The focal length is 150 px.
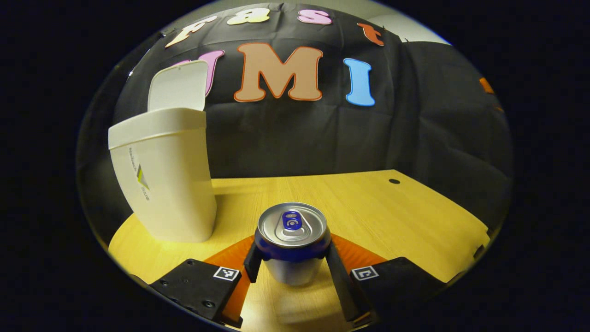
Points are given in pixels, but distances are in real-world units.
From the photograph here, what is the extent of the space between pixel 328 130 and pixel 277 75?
1.054ft

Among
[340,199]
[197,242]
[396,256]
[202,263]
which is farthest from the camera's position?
[340,199]

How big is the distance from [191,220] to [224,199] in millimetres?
193

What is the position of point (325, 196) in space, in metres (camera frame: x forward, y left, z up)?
(0.431, -0.094, -0.099)

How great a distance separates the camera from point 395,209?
1.074 feet

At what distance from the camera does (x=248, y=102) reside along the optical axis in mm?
462

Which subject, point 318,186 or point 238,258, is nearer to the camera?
point 238,258

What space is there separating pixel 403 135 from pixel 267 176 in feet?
2.323

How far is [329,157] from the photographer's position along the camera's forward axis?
2.006 feet

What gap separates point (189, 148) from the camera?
0.196 metres

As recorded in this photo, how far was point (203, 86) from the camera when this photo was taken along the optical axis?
261mm

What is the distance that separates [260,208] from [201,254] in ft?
0.692

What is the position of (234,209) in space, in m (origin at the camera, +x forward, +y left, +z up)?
(0.355, 0.163, -0.127)

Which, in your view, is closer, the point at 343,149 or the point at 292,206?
the point at 292,206

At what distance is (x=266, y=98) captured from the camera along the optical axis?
1.540 ft

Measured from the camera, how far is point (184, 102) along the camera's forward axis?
0.848 feet

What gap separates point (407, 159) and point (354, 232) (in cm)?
64.6

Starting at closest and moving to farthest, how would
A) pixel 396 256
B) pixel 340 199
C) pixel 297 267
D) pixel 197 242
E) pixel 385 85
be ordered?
pixel 297 267
pixel 396 256
pixel 197 242
pixel 340 199
pixel 385 85

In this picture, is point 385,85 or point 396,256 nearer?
point 396,256

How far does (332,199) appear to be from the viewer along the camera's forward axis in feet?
1.354

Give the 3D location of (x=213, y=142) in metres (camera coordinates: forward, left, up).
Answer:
(0.501, 0.322, 0.114)

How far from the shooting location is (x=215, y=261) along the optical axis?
0.074 meters

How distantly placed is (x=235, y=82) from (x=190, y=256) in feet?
1.971
